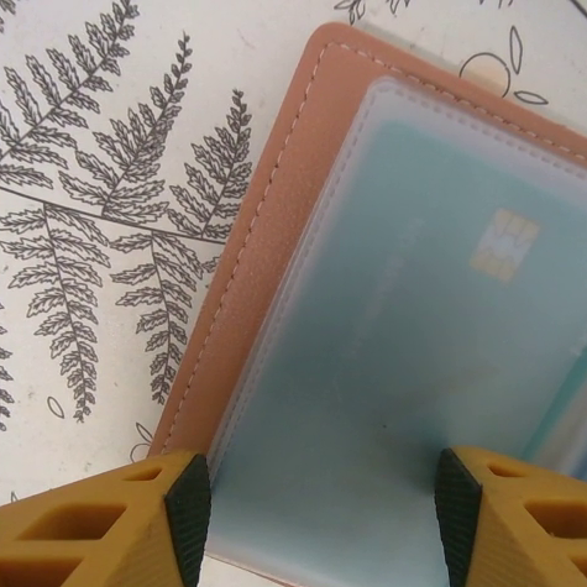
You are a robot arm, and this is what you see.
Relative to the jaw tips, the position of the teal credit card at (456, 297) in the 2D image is higher.
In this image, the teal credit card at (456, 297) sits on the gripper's right.
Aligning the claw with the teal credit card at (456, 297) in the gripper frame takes 2.2 centimeters to the right and 3.5 centimeters up.
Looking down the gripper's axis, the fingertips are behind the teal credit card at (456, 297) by 0.5 centimeters.
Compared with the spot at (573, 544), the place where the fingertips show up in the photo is higher.
